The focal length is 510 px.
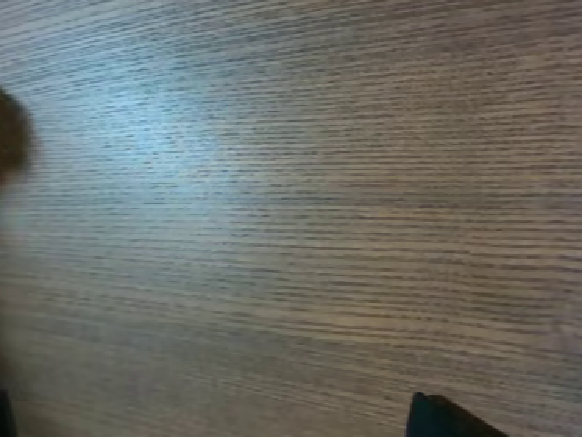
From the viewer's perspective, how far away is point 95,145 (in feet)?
0.731

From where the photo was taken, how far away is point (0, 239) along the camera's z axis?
253mm

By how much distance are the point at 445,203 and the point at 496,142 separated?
24 millimetres

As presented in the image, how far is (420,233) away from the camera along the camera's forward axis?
7.06 inches

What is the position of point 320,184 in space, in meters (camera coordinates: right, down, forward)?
(0.010, -0.012, 0.189)

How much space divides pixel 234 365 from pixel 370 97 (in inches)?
4.72

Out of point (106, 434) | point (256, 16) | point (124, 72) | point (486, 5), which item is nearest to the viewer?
point (486, 5)

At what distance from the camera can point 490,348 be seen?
0.177 m

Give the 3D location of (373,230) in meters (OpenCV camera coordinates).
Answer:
(0.028, 0.004, 0.185)

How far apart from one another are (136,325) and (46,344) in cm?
6.4

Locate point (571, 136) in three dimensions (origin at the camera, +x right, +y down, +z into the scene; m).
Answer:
(0.082, -0.024, 0.161)

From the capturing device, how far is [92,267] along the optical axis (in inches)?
9.15

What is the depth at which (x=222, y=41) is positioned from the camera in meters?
0.195

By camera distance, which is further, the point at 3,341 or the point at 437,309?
the point at 3,341

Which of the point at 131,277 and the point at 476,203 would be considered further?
the point at 131,277

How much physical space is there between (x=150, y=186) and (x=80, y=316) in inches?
3.15

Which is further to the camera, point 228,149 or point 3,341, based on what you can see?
point 3,341

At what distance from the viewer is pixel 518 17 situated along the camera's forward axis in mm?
162

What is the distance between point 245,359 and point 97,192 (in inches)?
4.00

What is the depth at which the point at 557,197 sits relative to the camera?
0.540ft

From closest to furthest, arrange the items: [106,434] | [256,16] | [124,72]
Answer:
[256,16] → [124,72] → [106,434]

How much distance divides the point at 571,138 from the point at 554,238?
0.030m

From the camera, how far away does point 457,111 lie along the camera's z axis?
0.560 ft
